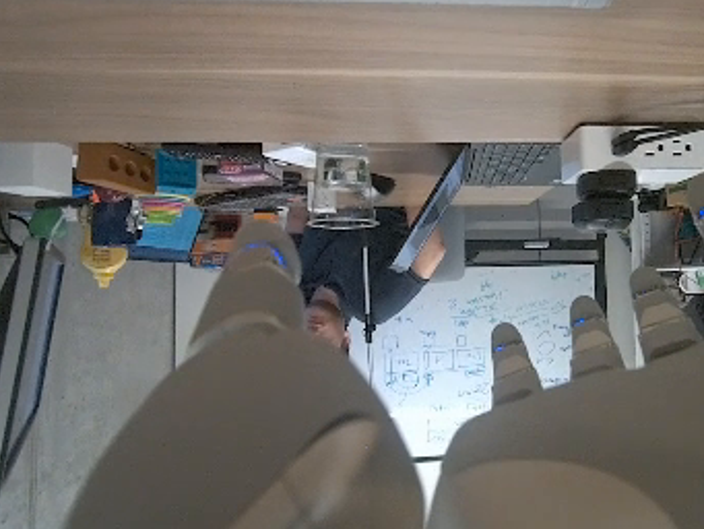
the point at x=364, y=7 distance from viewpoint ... 271mm.
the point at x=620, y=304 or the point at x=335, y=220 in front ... The point at x=335, y=220.
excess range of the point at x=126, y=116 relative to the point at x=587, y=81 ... 151mm.
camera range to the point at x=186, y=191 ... 837mm.
